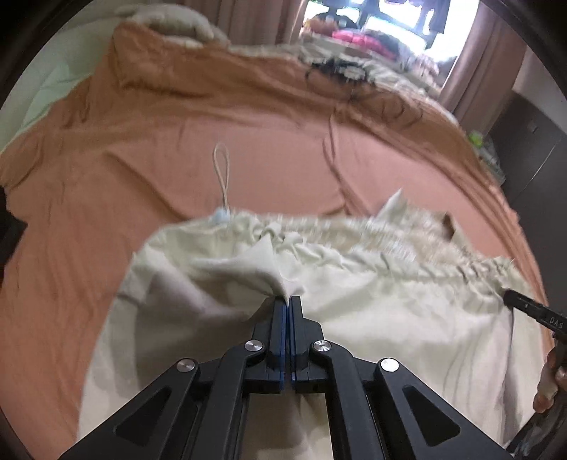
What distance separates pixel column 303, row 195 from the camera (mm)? 260 millimetres
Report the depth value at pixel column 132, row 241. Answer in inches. 7.2 inches
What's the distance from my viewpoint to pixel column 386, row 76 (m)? 0.748 metres
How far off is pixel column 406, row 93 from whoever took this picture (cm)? 56.6 centimetres
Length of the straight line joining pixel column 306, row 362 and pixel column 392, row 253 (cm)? 16.4 centimetres
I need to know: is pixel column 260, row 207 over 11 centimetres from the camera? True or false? true
